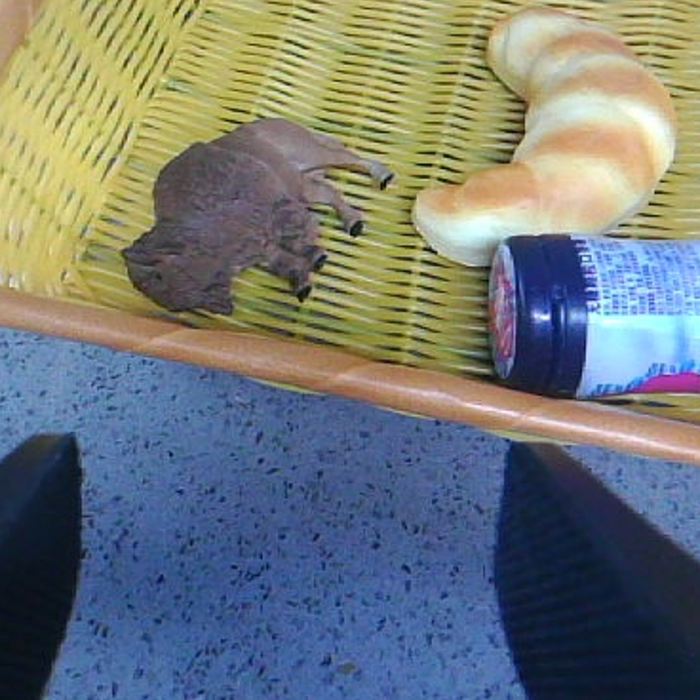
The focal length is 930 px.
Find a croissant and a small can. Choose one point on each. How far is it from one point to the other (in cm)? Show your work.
Croissant: pixel (556, 137), depth ~ 30.1 cm
Small can: pixel (651, 318), depth ~ 25.5 cm
Offset in the image plane ~ 5.7 cm
Depth offset = 30.1 - 25.5 = 4.6 cm
Distance = sqrt(offset in the image plane**2 + depth offset**2) = sqrt(5.7**2 + 4.6**2) = 7.3 cm
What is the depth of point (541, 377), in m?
0.260
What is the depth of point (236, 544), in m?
0.269
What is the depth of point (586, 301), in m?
0.257
